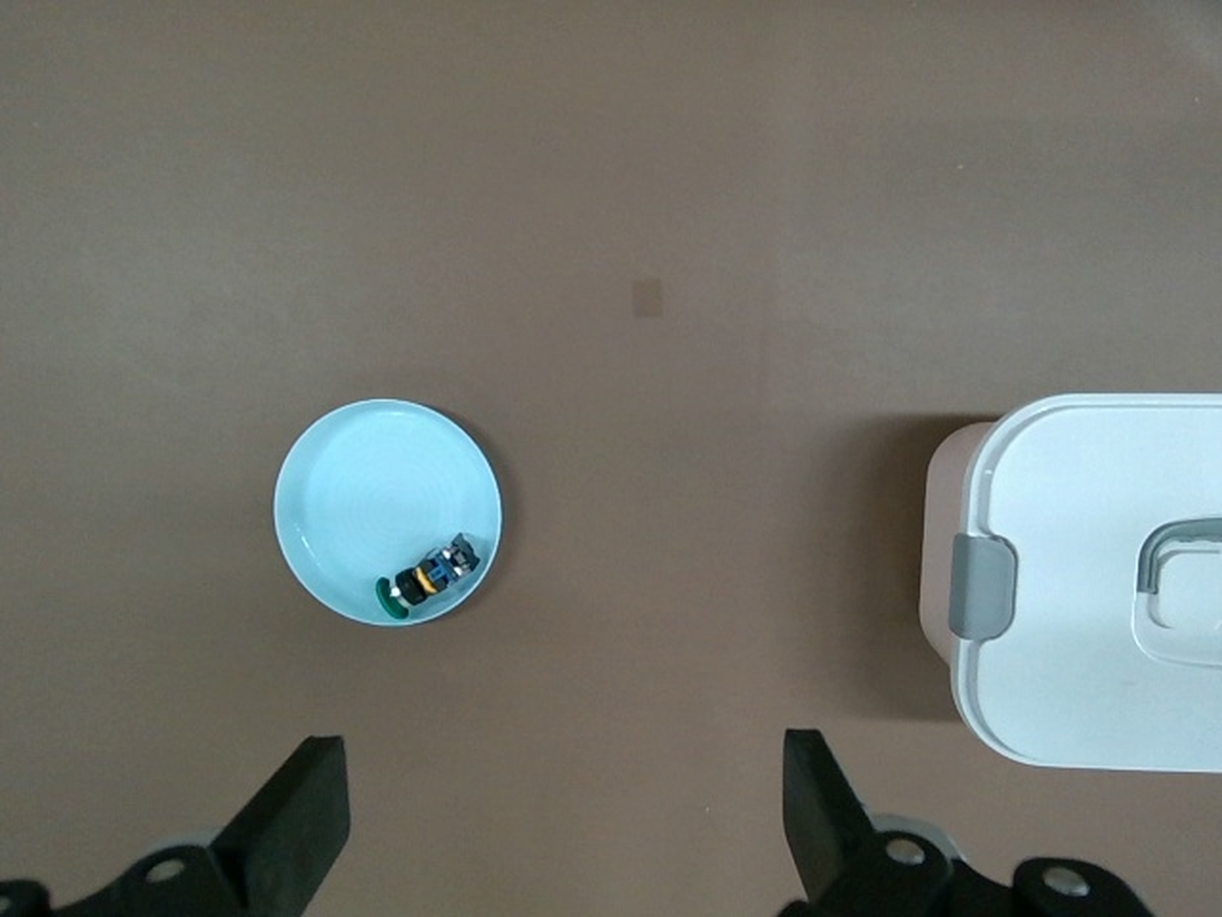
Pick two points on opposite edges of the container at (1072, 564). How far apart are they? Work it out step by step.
True size ≈ 23.0 cm
Opposite edges: (1071, 396), (1071, 765)
Size in pixels = 765 − 396 = 369 px
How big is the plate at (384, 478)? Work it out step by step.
True size ≈ 18.4 cm
Opposite edges: (273, 512), (501, 512)
Size in pixels = 501 − 273 = 228 px
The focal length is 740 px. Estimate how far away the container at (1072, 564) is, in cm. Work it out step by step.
Distance = focal length × true size ÷ size in pixels = 740 × 23.0 ÷ 369 = 46.1 cm
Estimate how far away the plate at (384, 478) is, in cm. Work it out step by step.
Distance = focal length × true size ÷ size in pixels = 740 × 18.4 ÷ 228 = 59.7 cm
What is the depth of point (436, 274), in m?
0.592
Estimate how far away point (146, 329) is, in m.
0.602
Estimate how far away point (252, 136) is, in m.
0.584
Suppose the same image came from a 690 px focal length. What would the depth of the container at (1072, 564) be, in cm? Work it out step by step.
Distance = focal length × true size ÷ size in pixels = 690 × 23.0 ÷ 369 = 43.0 cm
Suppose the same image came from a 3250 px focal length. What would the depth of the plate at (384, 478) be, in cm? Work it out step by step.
Distance = focal length × true size ÷ size in pixels = 3250 × 18.4 ÷ 228 = 262.3 cm
